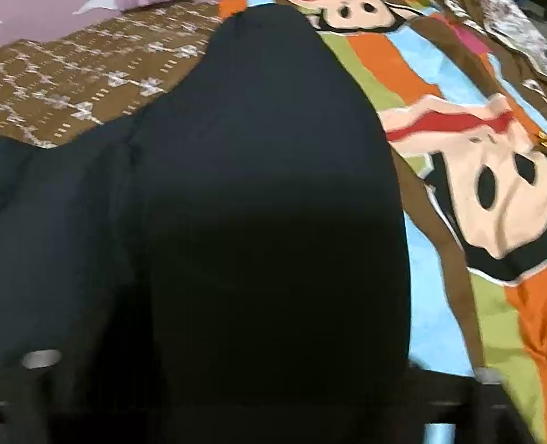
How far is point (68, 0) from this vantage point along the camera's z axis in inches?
27.62

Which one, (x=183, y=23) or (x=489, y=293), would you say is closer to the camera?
(x=489, y=293)

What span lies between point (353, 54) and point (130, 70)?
0.386 m

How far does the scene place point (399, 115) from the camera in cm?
40.8

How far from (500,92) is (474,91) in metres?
0.048

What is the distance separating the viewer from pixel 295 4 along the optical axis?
26.83 inches

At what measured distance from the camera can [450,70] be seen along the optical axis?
475 mm

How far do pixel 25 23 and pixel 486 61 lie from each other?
1.212 meters

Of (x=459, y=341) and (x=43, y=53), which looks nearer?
(x=459, y=341)

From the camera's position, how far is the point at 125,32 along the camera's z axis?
0.652 metres

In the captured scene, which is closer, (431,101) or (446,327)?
(446,327)

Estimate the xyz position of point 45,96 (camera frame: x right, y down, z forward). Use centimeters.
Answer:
(-36.9, -20.6, 43.7)

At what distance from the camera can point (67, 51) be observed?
2.076ft

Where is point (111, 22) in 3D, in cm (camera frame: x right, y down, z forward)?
(-41.1, -53.1, 70.6)

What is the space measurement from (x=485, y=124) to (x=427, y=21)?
342 mm

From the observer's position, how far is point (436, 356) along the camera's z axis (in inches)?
7.13

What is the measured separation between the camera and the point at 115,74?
0.398 metres
